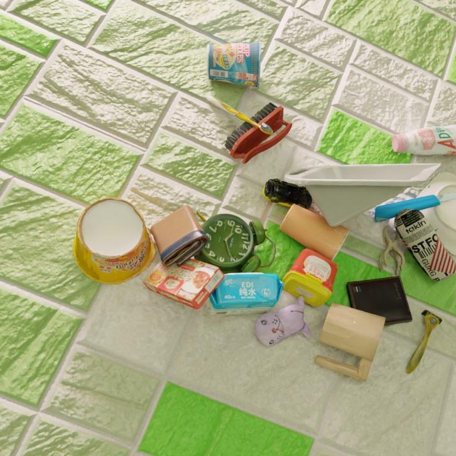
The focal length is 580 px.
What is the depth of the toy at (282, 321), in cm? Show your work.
Endpoints: (254, 328), (303, 317)
Actual span ≈ 9.4 cm
Apparent span = √((303 − 254)² + (328 − 317)²) = 50 px
Depth = focal length × actual span ÷ apparent span = 580 × 9.4 ÷ 50 = 109.0 cm
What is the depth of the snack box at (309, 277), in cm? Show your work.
Endpoints: (289, 269), (331, 295)
Actual span ≈ 9.4 cm
Apparent span = √((331 − 289)² + (295 − 269)²) = 49 px
Depth = focal length × actual span ÷ apparent span = 580 × 9.4 ÷ 49 = 111.3 cm
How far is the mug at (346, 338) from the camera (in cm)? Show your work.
Endpoints: (358, 310), (339, 372)
Actual span ≈ 12.2 cm
Apparent span = √((358 − 339)² + (372 − 310)²) = 65 px
Depth = focal length × actual span ÷ apparent span = 580 × 12.2 ÷ 65 = 108.9 cm
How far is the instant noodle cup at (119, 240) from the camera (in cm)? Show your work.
Endpoints: (112, 197), (112, 284)
Actual span ≈ 15.1 cm
Apparent span = 284 − 197 = 87 px
Depth = focal length × actual span ÷ apparent span = 580 × 15.1 ÷ 87 = 100.7 cm
